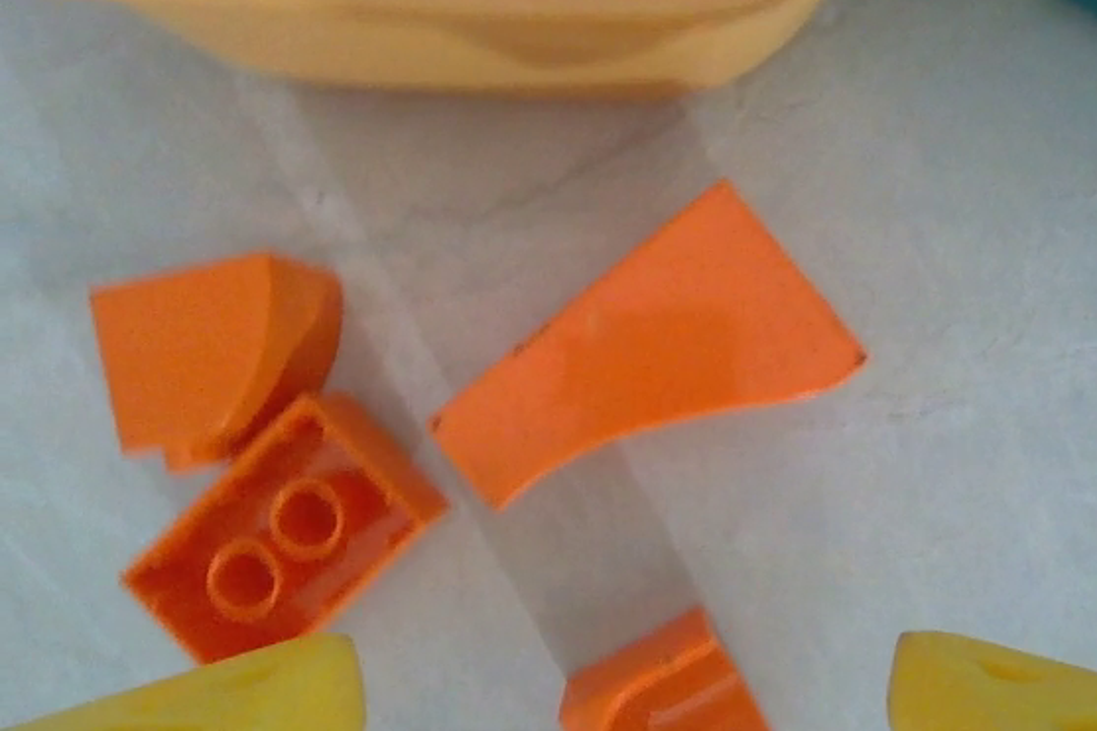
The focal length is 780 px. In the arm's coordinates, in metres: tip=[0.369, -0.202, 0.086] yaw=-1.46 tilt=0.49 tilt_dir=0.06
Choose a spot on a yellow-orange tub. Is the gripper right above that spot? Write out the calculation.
Yellow-orange tub: pixel (453, 14)
Going straight down, the gripper lands at: (614, 567)
Offset right in the picture ≈ -0.020 m
Offset up in the picture ≈ 0.081 m
Picture right, in the arm's axes = (cos(yaw), sin(yaw)) = (cos(-1.46), sin(-1.46)) = (0.111, -0.994)
Picture up, in the arm's axes = (-sin(yaw), cos(yaw)) = (0.994, 0.111)
Move = offset right × picture right + offset up × picture up = -0.020 × (0.111, -0.994) + 0.081 × (0.994, 0.111) = (0.078, 0.029) m
Goal = tip + move = (0.369, -0.202) + (0.078, 0.029) = (0.447, -0.173) m
Distance to move = √(0.078² + 0.029²) = 0.083 m
Lined up (within 0.02 m)? 0.083 ≥ 0.02, so no
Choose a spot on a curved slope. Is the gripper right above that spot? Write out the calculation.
Curved slope: pixel (648, 345)
Going straight down, the gripper lands at: (614, 567)
Offset right in the picture ≈ 0.005 m
Offset up in the picture ≈ 0.042 m
Picture right, in the arm's axes = (cos(yaw), sin(yaw)) = (cos(-1.46), sin(-1.46)) = (0.111, -0.994)
Picture up, in the arm's axes = (-sin(yaw), cos(yaw)) = (0.994, 0.111)
Move = offset right × picture right + offset up × picture up = 0.005 × (0.111, -0.994) + 0.042 × (0.994, 0.111) = (0.042, 0.000) m
Goal = tip + move = (0.369, -0.202) + (0.042, 0.000) = (0.411, -0.202) m
Distance to move = √(0.042² + 0.000²) = 0.042 m
Lined up (within 0.02 m)? 0.042 ≥ 0.02, so no
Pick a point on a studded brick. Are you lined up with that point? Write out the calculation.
Studded brick: pixel (288, 529)
Going straight down, the gripper lands at: (614, 567)
Offset right in the picture ≈ -0.059 m
Offset up in the picture ≈ 0.011 m
Picture right, in the arm's axes = (cos(yaw), sin(yaw)) = (cos(-1.46), sin(-1.46)) = (0.111, -0.994)
Picture up, in the arm's axes = (-sin(yaw), cos(yaw)) = (0.994, 0.111)
Move = offset right × picture right + offset up × picture up = -0.059 × (0.111, -0.994) + 0.011 × (0.994, 0.111) = (0.004, 0.060) m
Goal = tip + move = (0.369, -0.202) + (0.004, 0.060) = (0.373, -0.142) m
Distance to move = √(0.004² + 0.060²) = 0.060 m
Lined up (within 0.02 m)? 0.060 ≥ 0.02, so no
